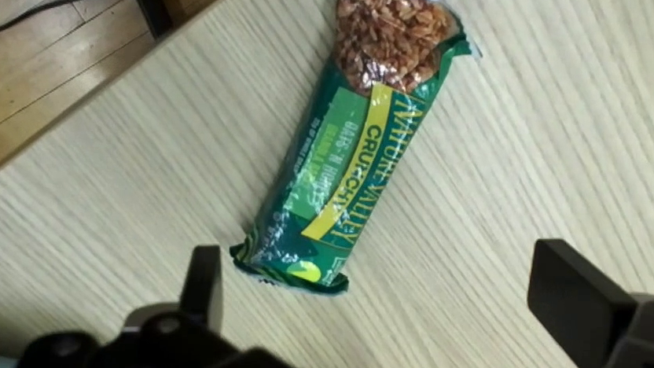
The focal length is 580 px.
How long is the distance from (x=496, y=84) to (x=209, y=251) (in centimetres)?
14.8

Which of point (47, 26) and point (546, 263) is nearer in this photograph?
point (546, 263)

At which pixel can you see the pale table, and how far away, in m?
[563,97], 0.249 m

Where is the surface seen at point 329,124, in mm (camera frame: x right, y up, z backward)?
(1, 22, -215)

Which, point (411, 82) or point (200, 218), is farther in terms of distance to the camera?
point (200, 218)

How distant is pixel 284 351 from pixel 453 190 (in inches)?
4.45

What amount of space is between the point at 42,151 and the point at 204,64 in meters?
0.08

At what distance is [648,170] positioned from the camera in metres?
0.27

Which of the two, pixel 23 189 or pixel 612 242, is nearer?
pixel 23 189

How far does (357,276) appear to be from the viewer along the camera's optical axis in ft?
0.89

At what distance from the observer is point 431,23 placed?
0.704 feet

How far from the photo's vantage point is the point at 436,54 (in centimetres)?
21.6

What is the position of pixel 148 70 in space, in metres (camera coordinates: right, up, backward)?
(-0.069, 0.044, -0.219)

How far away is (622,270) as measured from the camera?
0.29 m

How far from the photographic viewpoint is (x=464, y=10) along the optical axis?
229 mm

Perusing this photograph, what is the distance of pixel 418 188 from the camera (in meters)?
0.26

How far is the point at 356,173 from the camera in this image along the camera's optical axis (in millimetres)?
222

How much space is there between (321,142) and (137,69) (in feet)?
0.25
